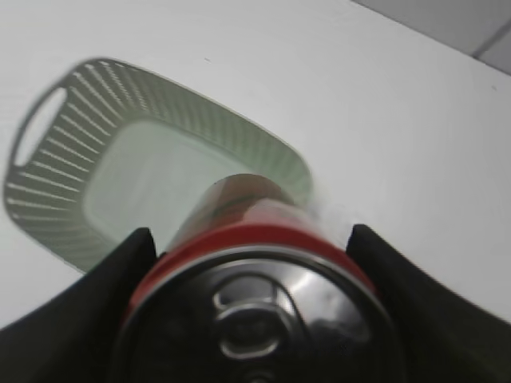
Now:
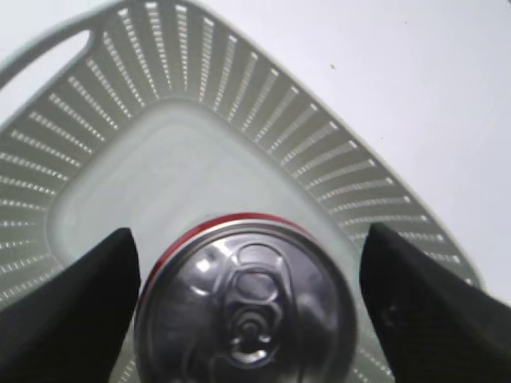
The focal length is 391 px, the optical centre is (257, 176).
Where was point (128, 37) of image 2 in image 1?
[87, 88]
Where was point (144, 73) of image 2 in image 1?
[107, 107]
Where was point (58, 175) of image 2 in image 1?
[77, 179]
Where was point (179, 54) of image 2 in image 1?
[120, 89]
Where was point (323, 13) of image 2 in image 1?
[212, 40]
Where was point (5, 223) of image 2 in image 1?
[54, 209]
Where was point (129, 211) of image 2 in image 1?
[125, 192]
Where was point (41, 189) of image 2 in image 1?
[69, 188]
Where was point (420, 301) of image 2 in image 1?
on the gripper
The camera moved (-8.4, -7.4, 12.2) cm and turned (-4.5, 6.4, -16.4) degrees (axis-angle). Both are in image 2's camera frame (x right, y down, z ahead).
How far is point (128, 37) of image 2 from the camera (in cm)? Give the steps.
Match in image 1: (87, 88)
Lens distortion: small
With the camera's turn undone = (87, 88) rotated by (4.5, -6.4, 16.4) degrees = (67, -5)
Shift in x = 67 − 128 = -61 px
Pixels from centre = 67 − 257 = -190 px
Depth = (focal length × move right − pixels from centre × move ahead) / shift = (391 × (-8.4) − (-190) × 12.2) / (-61) = (-3284.4 − (-2318)) / (-61) = -966.4 / (-61) = 15.8 cm
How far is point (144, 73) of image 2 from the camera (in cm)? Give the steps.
Match in image 1: (107, 107)
Lens distortion: small
With the camera's turn undone = (107, 107) rotated by (4.5, -6.4, 16.4) degrees = (84, 22)
Shift in x = 84 − 144 = -60 px
Pixels from centre = 84 − 257 = -173 px
Depth = (focal length × move right − pixels from centre × move ahead) / shift = (391 × (-8.4) − (-173) × 12.2) / (-60) = (-3284.4 − (-2110.6)) / (-60) = -1173.8 / (-60) = 19.6 cm
